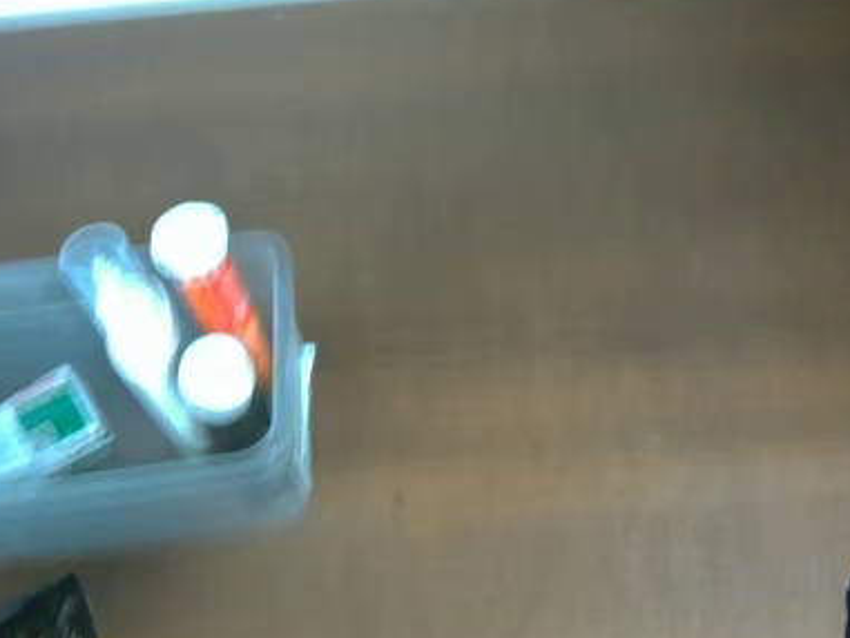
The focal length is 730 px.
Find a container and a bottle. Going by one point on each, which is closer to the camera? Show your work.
Container: pixel (3, 329), depth ≈ 42.2 cm
Bottle: pixel (226, 398), depth ≈ 32.2 cm
Comparison: 32.2 < 42.2
Closer to the camera: bottle
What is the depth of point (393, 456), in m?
0.417
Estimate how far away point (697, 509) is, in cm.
39.0
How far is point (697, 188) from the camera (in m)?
0.512
